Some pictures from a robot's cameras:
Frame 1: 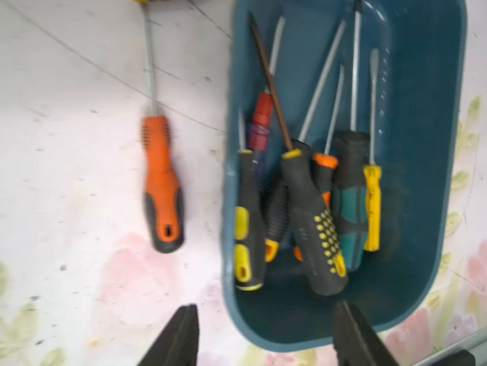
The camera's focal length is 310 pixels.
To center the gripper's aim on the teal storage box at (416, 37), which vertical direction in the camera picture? Head up to aim at the teal storage box at (416, 37).
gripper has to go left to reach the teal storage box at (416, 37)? No
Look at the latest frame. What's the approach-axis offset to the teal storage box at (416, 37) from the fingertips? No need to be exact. Around 8 in forward.
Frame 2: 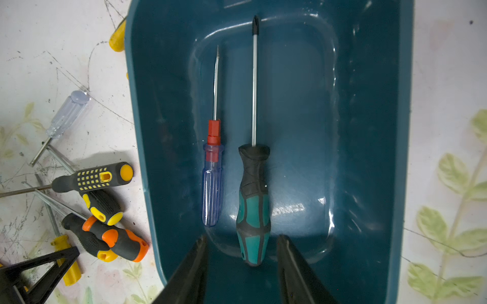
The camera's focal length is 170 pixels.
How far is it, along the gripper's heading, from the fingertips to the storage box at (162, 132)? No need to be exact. Roughly 3 in ahead of the tips.
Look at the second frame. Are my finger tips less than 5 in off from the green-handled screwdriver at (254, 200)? Yes
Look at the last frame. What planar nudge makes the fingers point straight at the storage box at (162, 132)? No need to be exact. The move is 3 in left and 1 in up.
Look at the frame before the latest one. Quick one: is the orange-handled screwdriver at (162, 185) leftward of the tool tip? Yes
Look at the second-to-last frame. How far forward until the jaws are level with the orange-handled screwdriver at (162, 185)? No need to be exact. Approximately 4 in.
